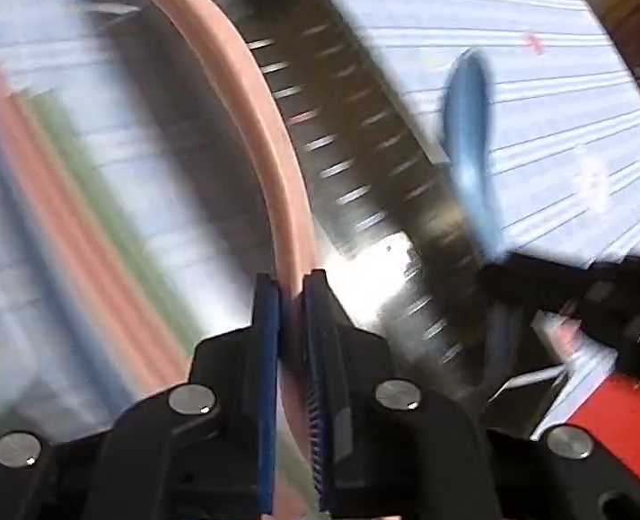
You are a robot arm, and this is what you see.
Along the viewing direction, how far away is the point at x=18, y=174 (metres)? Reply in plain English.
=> The camera is separated from the point at x=18, y=174 by 0.194 metres.
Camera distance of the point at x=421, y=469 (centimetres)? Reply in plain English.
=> Measured from the camera, the point at x=421, y=469 is 7.2 centimetres away.
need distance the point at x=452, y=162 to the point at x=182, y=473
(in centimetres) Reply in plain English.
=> The 3D distance between the point at x=452, y=162 and the point at x=182, y=473 comes to 16.5 centimetres.
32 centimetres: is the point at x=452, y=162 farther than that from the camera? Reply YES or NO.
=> NO
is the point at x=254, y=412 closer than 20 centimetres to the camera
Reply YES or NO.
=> YES
